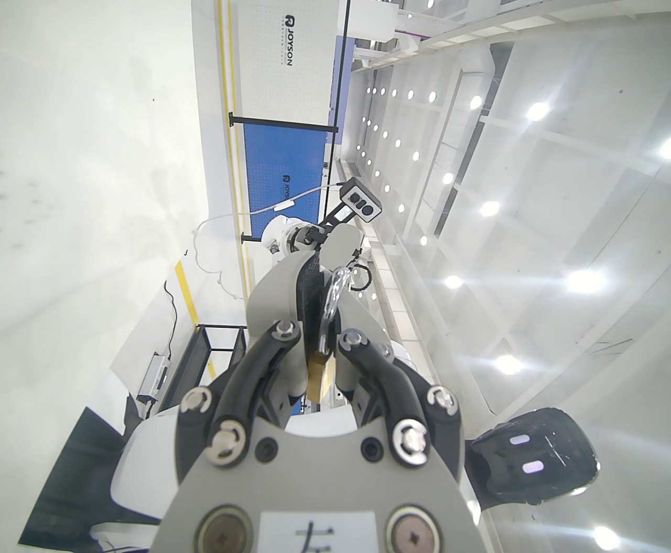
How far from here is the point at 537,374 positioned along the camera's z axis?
4878mm

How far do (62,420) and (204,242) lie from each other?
228.5cm

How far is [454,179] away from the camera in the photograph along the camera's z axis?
6780 mm

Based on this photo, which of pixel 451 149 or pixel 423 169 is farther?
pixel 423 169

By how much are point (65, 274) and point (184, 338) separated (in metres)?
2.080

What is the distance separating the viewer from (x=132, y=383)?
54.24 inches

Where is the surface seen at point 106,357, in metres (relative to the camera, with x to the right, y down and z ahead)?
(-0.286, 0.106, 0.310)

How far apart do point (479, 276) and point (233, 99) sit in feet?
21.272

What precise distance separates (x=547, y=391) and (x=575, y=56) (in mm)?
6352

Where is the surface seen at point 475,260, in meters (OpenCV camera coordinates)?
(3.774, -0.410, 6.242)

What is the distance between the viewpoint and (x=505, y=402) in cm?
542.1

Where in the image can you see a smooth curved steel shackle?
(334, 294)

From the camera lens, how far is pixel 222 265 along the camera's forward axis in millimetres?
2870

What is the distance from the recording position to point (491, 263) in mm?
6063

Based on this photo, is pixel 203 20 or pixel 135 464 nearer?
pixel 135 464

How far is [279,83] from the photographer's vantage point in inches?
98.99

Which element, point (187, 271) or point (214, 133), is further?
point (214, 133)

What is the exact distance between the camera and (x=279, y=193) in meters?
3.200
